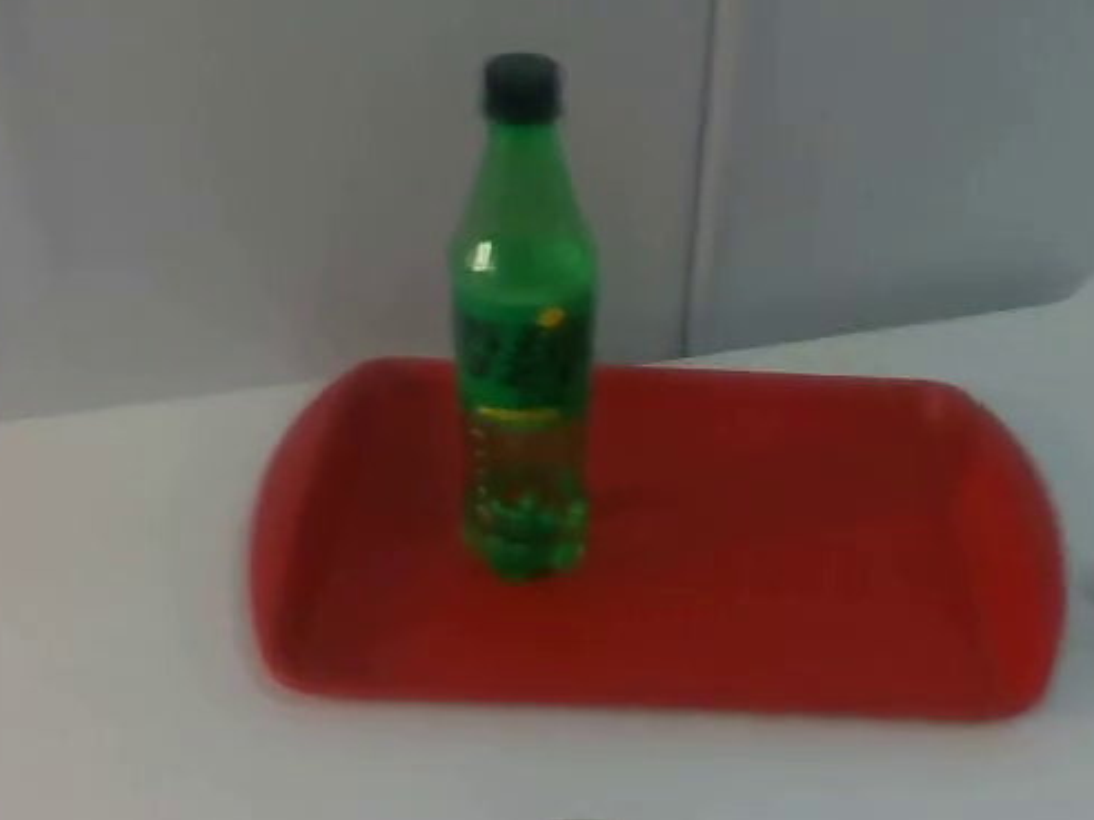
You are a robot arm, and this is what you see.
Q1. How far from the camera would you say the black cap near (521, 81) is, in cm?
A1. 51 centimetres.

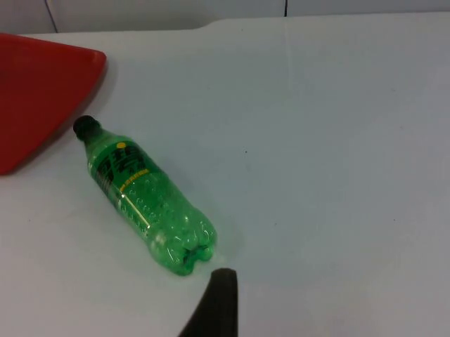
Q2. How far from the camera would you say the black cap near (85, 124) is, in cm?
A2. 52 centimetres.

